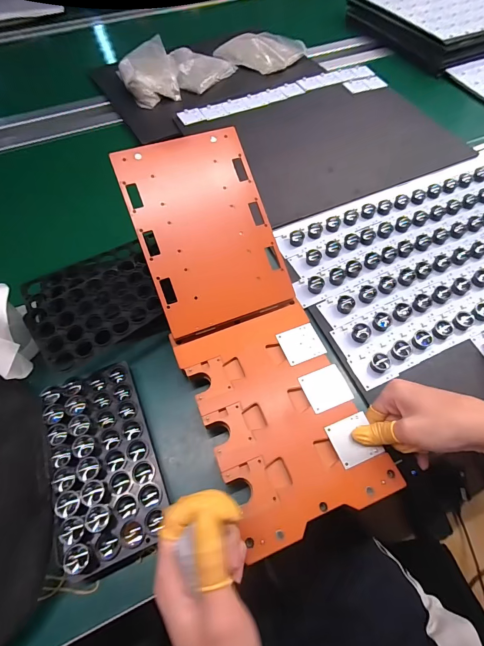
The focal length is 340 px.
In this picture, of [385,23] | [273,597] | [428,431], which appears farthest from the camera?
[385,23]

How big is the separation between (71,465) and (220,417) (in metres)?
0.157

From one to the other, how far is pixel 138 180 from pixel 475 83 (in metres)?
0.828

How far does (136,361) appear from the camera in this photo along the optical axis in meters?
0.432

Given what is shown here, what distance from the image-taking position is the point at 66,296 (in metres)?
0.417

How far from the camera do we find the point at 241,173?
16.75 inches

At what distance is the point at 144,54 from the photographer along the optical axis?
28.85 inches

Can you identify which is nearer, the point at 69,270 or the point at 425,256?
the point at 69,270

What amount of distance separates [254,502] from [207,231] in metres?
0.301

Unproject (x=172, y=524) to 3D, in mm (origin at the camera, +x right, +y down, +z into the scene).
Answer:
(-49, 141, 237)

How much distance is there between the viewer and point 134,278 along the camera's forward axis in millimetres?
426

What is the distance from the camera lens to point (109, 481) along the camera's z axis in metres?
0.341

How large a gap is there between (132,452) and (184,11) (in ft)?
4.258

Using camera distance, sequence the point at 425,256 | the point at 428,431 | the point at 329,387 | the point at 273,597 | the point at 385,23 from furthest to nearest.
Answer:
the point at 385,23
the point at 425,256
the point at 273,597
the point at 329,387
the point at 428,431

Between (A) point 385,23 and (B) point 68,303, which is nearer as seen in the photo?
(B) point 68,303

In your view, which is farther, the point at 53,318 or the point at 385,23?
the point at 385,23

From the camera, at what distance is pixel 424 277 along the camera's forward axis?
0.482 meters

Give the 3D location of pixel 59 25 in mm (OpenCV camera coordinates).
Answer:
(-547, -893, 1009)

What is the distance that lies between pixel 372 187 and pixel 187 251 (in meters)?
0.389

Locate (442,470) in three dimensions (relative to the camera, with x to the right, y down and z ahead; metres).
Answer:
(0.484, 0.355, 0.809)

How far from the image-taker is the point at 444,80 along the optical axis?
2.561 feet

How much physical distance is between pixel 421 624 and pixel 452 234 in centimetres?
52.5

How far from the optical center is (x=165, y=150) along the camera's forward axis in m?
0.414
